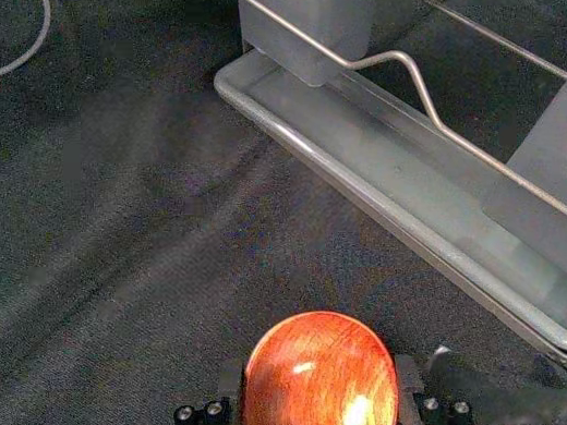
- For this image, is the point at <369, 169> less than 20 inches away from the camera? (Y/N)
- Y
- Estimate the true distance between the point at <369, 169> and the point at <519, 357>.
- It's about 4.5 inches.
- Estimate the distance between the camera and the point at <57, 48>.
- That's 11.3 inches.
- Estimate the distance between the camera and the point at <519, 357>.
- Estimated at 7.5 inches.
